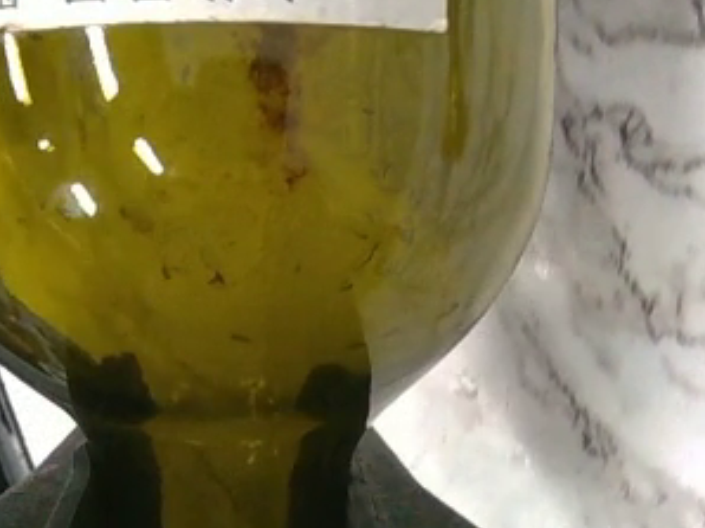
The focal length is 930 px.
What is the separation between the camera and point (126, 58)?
80 millimetres

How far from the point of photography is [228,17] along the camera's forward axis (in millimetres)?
80

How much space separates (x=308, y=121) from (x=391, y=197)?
1.2cm

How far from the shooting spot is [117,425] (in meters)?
0.102

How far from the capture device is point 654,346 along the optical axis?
184 millimetres

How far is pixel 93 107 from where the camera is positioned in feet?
0.270

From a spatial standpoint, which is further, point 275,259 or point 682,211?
point 682,211

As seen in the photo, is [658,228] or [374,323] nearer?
[374,323]

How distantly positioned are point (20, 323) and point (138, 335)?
0.015 metres

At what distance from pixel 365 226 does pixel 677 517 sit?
0.407ft

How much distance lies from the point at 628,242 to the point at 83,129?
0.128 m

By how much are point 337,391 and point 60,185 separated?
0.119 ft

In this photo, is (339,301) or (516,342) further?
(516,342)

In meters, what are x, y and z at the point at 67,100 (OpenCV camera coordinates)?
(-0.026, -0.015, 0.082)

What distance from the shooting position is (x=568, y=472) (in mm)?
195

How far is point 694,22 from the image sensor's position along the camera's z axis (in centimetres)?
17.5

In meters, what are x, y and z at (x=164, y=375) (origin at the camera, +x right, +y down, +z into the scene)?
(-0.019, 0.011, 0.092)

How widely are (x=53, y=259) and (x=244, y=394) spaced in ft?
0.077

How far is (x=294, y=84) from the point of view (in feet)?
0.278

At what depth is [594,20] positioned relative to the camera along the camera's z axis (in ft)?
0.605

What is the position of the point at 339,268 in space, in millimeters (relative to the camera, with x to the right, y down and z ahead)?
(-1, 1, 92)
